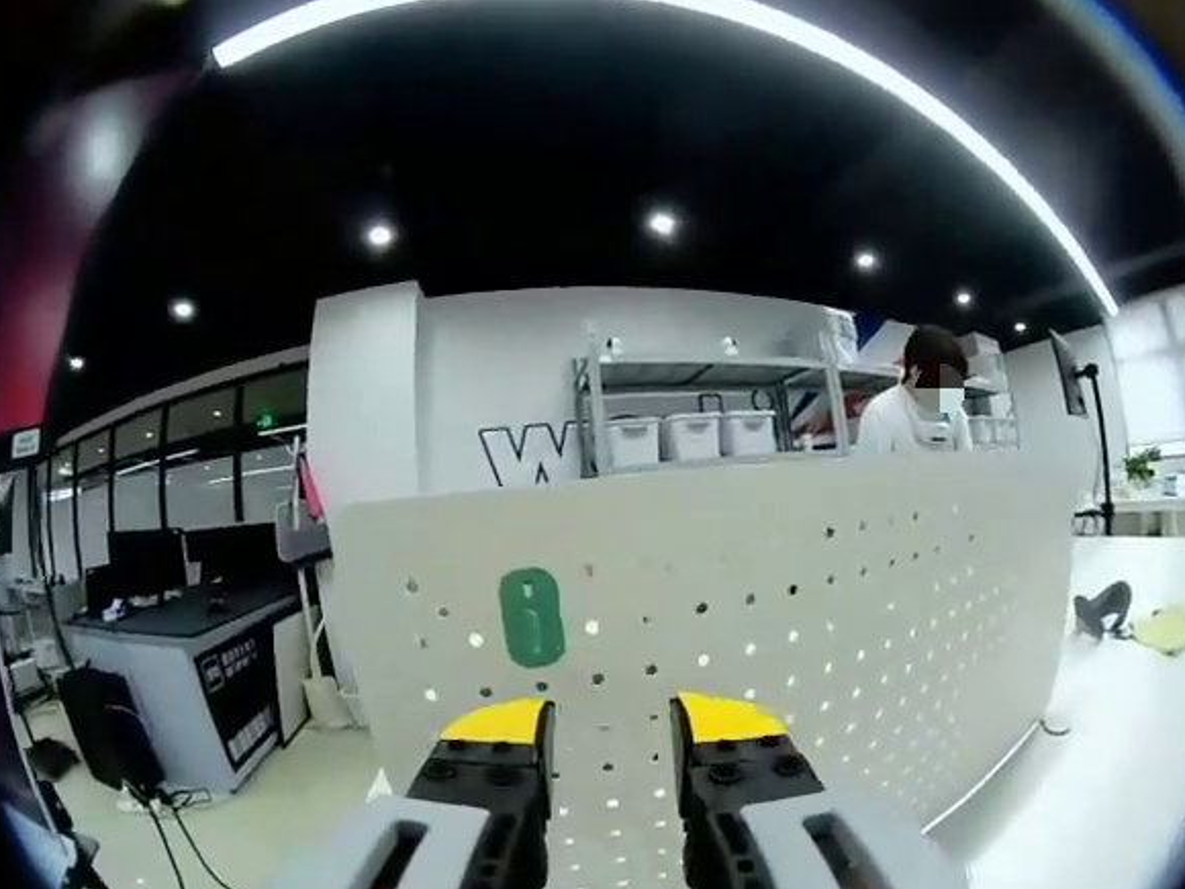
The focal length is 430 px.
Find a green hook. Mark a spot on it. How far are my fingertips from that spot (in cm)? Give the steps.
Where the fingertips would meet: at (595, 662), depth ≈ 12.4 cm
Green hook: at (532, 616), depth ≈ 18.0 cm
Ahead = object depth - fingertip depth = 18.0 - 12.4 = 5.6 cm
Right of the fingertips ≈ -2.8 cm
Down from the fingertips ≈ 0.1 cm
Distance = sqrt(ahead^2 + right^2 + down^2) = sqrt(5.6^2 + (-2.8)^2 + 0.1^2) = 6.3 cm
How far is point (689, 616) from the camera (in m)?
0.193
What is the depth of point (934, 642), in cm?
22.6
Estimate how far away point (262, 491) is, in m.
2.574
